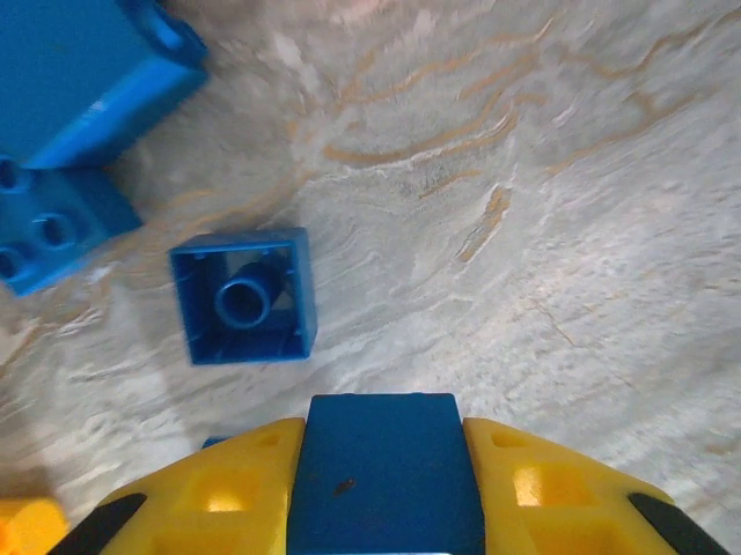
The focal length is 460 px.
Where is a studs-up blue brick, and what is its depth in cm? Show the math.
Location: (384, 485)
Endpoints: (296, 474), (472, 474)
Apparent size = 472 - 296 = 176 px
Real size: about 2.7 cm
Distance = focal length * real size / apparent size = 460 * 2.7 / 176 = 7.1 cm
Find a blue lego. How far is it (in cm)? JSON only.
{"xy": [96, 69], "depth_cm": 9.0}
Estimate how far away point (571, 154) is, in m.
0.125
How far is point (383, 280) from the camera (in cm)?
13.6
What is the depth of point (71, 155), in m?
0.104
